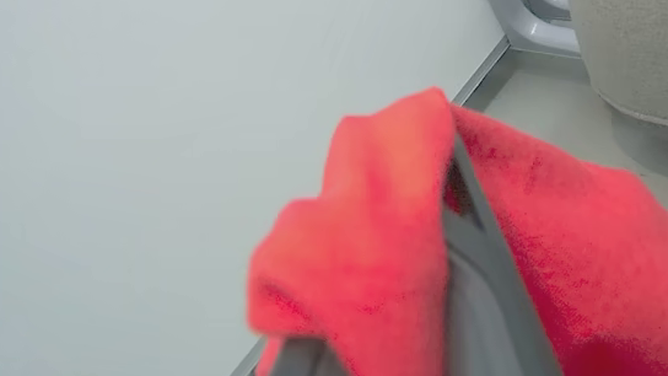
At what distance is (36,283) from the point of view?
61.9cm

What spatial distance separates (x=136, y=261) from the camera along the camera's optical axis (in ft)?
2.19

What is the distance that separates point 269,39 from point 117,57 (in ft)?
0.53

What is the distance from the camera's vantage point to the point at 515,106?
877mm

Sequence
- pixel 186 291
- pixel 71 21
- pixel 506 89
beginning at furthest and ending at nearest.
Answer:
pixel 506 89 > pixel 186 291 > pixel 71 21

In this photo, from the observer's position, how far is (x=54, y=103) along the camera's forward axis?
578 millimetres

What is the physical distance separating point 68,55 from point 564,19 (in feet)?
2.16

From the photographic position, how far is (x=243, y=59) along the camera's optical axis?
2.172ft

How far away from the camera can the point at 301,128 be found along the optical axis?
2.387 feet

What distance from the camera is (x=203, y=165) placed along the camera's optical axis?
67.5cm

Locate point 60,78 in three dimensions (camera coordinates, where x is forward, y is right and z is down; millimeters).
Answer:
(573, -252, -103)

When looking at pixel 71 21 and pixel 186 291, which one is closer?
pixel 71 21

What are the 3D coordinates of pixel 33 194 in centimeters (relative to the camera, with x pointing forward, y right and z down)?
(59.2, -28.2, 0.5)

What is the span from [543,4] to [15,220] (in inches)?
28.66

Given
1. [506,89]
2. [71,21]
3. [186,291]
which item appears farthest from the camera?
[506,89]

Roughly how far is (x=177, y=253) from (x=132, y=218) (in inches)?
2.70

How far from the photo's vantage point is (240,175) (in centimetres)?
70.1

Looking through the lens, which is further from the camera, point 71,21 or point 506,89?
point 506,89

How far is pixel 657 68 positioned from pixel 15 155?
0.60 meters

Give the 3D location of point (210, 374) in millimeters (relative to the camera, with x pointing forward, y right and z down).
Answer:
(763, -149, 227)

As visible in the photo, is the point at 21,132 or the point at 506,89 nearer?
the point at 21,132

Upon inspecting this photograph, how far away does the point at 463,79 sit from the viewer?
33.29 inches

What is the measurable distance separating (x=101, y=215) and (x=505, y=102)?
1.904 feet
